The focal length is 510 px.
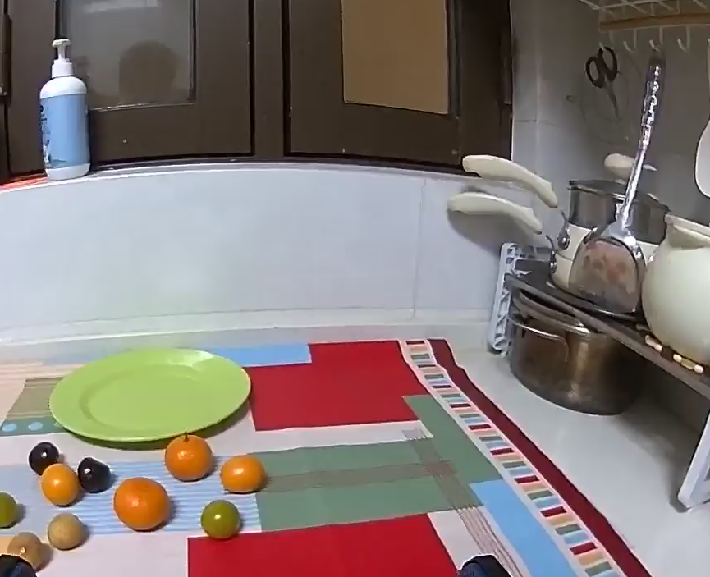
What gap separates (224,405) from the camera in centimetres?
48.2

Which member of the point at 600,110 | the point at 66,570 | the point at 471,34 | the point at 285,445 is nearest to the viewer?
the point at 66,570

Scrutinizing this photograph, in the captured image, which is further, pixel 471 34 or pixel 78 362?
pixel 471 34

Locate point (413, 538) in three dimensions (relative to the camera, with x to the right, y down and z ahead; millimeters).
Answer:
(49, 180, 339)

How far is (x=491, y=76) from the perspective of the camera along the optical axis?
0.731 meters

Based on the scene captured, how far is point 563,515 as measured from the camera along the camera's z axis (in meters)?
0.378

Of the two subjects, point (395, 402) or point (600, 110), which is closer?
point (395, 402)

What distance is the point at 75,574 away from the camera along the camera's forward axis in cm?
25.6

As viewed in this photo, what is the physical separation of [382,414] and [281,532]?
0.706ft

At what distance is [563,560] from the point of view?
0.324m

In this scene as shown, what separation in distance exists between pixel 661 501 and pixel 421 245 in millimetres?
438

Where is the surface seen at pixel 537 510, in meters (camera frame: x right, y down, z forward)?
(0.164, 0.177, 0.384)

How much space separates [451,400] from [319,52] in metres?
0.485

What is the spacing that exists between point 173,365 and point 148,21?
0.473 metres

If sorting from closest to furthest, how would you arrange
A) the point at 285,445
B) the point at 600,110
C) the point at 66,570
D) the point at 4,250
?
the point at 66,570 → the point at 285,445 → the point at 4,250 → the point at 600,110

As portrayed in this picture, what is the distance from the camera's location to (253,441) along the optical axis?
1.473 feet

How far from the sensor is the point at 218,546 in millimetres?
308

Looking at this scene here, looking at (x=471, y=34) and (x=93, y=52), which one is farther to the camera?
(x=471, y=34)

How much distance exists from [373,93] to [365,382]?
40.8cm

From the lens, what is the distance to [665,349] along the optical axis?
446mm

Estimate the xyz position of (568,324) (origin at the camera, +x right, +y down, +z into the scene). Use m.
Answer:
(0.254, 0.030, 0.563)

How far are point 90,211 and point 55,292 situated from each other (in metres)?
0.115

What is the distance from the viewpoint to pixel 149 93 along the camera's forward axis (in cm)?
61.0
